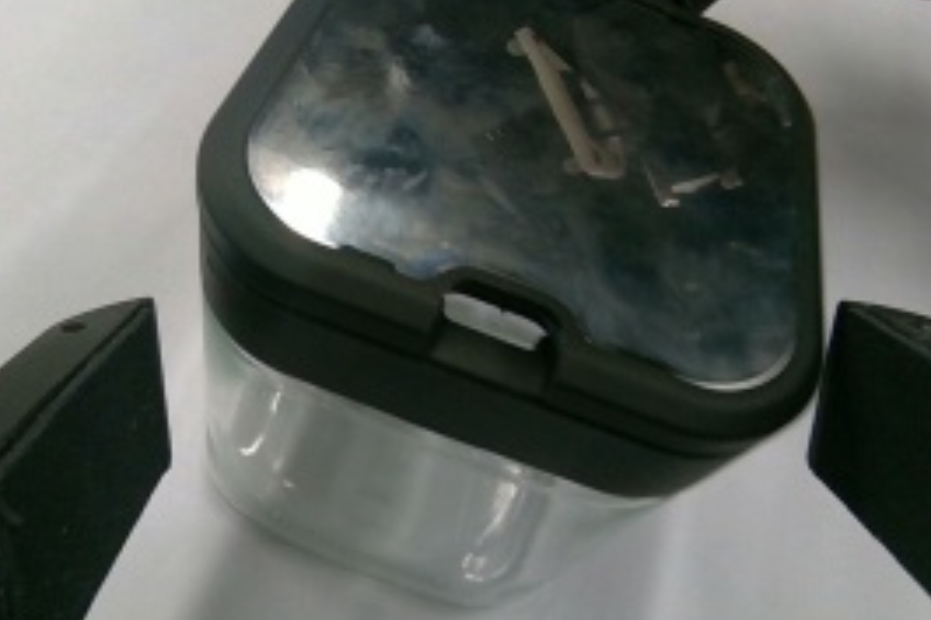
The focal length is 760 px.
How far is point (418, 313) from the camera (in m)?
0.08
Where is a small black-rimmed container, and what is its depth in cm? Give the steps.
Location: (509, 159)
Edge pixels: (206, 269), (818, 250)
Span in pixels = sqrt((818 - 206)**2 + (269 - 250)**2) = 612 px
Real span ~ 7.3 cm
Depth = focal length * real span / span in pixels = 760 * 7.3 / 612 = 9.1 cm
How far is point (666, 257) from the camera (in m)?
0.09
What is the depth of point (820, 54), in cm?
28.7
